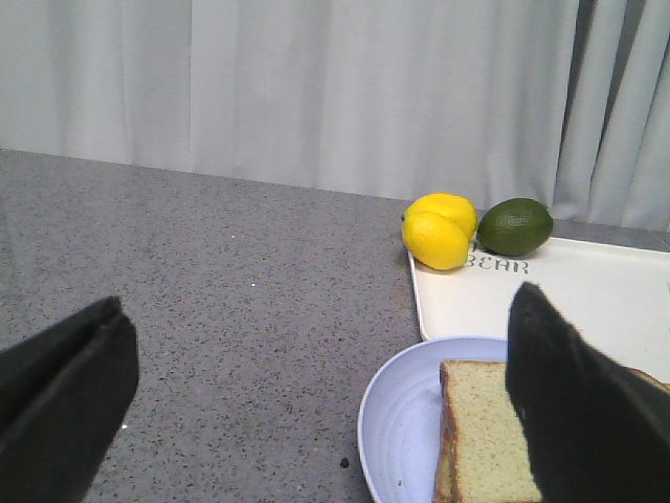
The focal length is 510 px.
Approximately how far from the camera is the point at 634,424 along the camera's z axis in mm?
68

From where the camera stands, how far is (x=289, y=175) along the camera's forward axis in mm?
747

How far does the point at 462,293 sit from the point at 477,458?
0.754 ft

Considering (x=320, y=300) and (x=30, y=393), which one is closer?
(x=30, y=393)

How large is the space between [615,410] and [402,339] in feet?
1.275

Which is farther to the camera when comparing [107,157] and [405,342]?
[107,157]

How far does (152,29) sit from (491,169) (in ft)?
1.616

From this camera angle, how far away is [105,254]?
1.722 feet

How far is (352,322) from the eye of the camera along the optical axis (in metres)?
0.466

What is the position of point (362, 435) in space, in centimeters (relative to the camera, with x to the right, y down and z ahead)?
(1.6, 12.6, 31.4)

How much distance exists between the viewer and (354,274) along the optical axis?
54.5 centimetres

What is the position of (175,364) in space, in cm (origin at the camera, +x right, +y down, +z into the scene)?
(-12.2, 10.4, 39.4)

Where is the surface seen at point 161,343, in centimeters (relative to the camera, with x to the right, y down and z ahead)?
(-13.9, 9.2, 41.3)

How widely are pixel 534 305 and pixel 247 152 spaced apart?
0.667 m

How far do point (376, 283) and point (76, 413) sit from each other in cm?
46.3

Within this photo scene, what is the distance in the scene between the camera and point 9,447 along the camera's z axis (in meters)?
0.063

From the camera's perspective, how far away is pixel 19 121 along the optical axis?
0.732 meters

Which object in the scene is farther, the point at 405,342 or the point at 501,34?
the point at 501,34

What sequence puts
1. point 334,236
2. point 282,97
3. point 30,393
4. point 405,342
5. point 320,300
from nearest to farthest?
1. point 30,393
2. point 405,342
3. point 320,300
4. point 334,236
5. point 282,97

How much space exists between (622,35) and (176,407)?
2.184ft

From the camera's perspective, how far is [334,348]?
43.0 centimetres

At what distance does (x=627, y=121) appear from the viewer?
685 mm

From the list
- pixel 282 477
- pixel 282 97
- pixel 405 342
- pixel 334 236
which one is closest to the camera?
pixel 282 477
